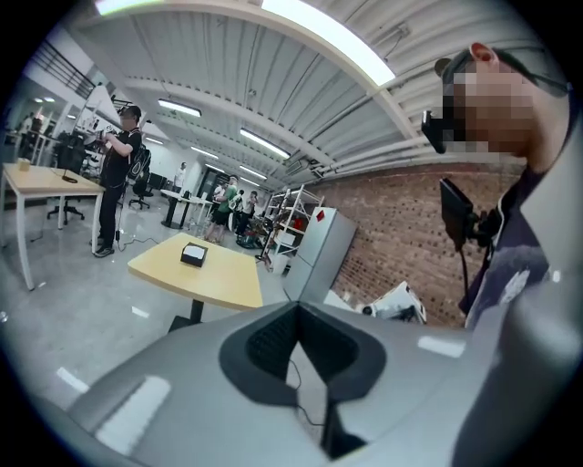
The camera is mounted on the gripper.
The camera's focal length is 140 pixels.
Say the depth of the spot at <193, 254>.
About 0.57 meters.
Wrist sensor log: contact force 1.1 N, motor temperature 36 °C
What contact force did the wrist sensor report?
1.1 N
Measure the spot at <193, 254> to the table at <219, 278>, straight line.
About 0.17 meters.
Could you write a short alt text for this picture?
A fisheye view of a busy workshop with people, light wooden tables and a brick wall.
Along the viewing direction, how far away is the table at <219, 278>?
About 0.61 meters.
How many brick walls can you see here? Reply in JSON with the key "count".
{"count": 1}
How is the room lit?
Brightly, by long overhead lights
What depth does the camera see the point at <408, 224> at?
About 1.34 meters.
